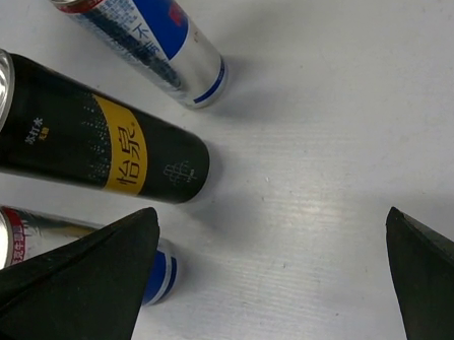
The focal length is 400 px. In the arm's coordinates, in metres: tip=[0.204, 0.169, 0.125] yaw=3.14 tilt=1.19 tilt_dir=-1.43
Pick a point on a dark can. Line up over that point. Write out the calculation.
Dark can: pixel (28, 122)
Going straight down, the gripper lands at: (341, 250)
Offset right in the picture ~ -0.109 m
Offset up in the picture ~ 0.048 m
Picture right, in the arm's axes = (cos(yaw), sin(yaw)) = (cos(3.14), sin(3.14)) = (-1.000, 0.002)
Picture up, in the arm's axes = (-sin(yaw), cos(yaw)) = (-0.002, -1.000)
Move = offset right * picture right + offset up * picture up = -0.109 * (-1.000, 0.002) + 0.048 * (-0.002, -1.000) = (0.109, -0.048) m
Goal = tip + move = (0.204, 0.169) + (0.109, -0.048) = (0.313, 0.121) m
Length of the move = sqrt(0.109**2 + (-0.048)**2) = 0.119 m
Lined up to begin with (within 0.02 m)? 0.119 >= 0.02, so no
